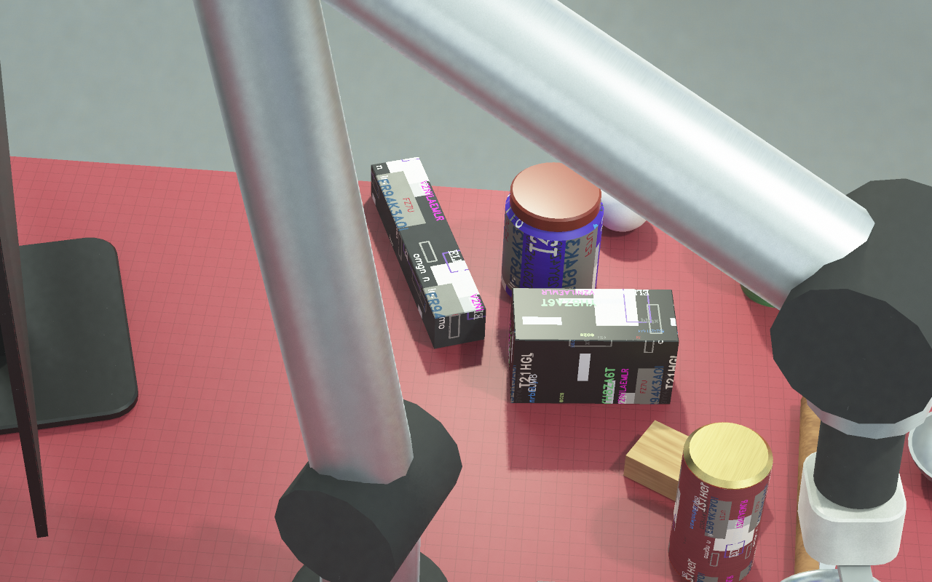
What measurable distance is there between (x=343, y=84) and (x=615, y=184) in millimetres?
2024

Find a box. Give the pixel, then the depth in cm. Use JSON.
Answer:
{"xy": [592, 345], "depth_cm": 166.0}

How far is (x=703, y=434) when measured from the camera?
59.77 inches

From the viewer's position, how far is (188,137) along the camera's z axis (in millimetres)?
2993

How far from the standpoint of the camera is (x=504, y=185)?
2.936 m

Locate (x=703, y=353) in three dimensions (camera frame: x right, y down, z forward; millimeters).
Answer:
(203, 54, 1754)

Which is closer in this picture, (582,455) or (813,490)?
(813,490)

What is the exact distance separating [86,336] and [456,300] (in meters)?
0.313

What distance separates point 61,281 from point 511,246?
391 millimetres

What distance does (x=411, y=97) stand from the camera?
10.100ft

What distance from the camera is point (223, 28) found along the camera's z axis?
3.795 feet

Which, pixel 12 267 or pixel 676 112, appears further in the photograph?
pixel 12 267

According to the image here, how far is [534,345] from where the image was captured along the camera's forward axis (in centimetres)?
165.8

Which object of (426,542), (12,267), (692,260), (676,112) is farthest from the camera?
(692,260)

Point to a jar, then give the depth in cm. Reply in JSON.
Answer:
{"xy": [551, 230], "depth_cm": 171.8}

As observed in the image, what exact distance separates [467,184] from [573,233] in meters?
1.220

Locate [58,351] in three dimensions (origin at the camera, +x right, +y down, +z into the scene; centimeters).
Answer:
(-34.1, 5.0, 171.8)

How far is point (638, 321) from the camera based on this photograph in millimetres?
1674

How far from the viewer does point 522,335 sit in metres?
1.657
